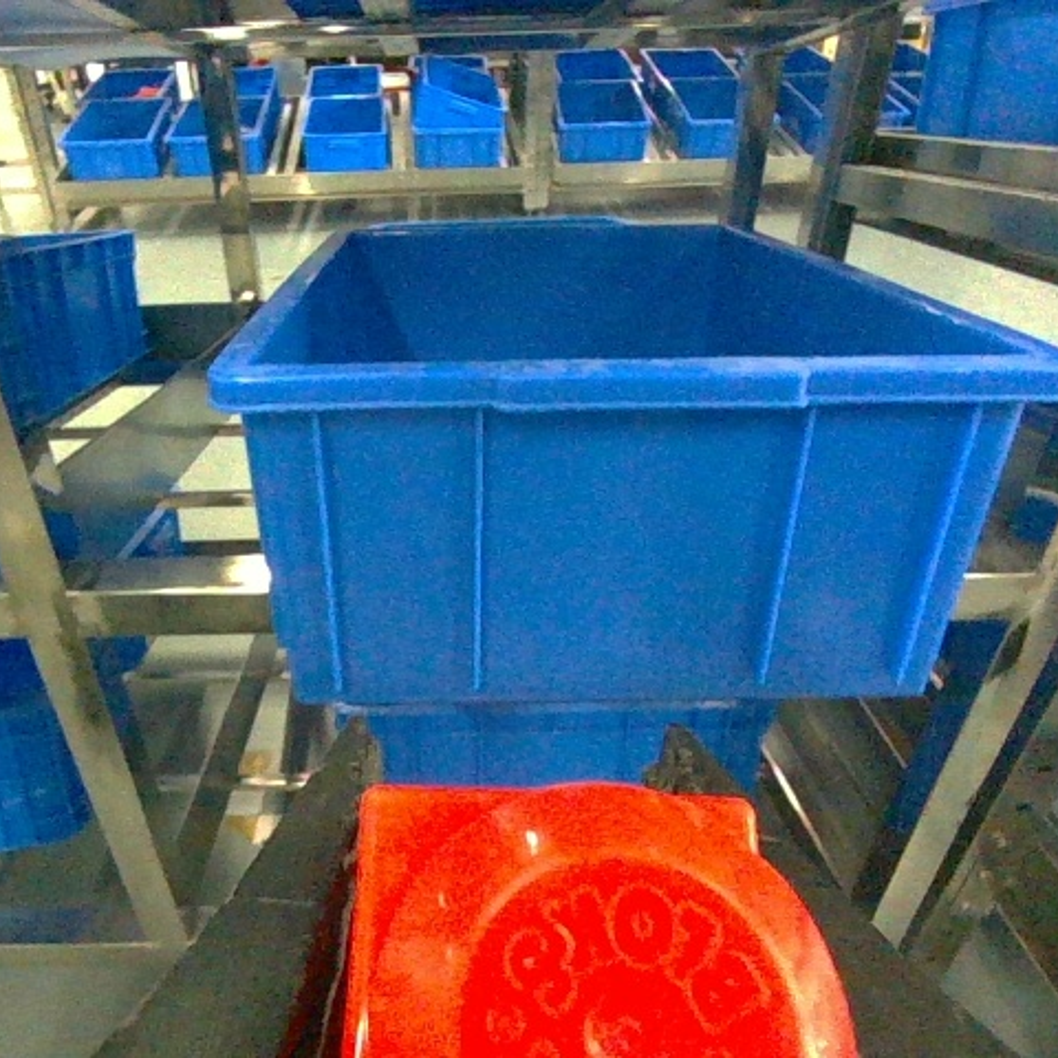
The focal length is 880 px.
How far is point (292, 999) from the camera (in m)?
0.06
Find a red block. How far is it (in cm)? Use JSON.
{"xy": [591, 926], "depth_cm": 6.0}
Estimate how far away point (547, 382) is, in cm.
34.5
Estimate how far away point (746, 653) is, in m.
0.42
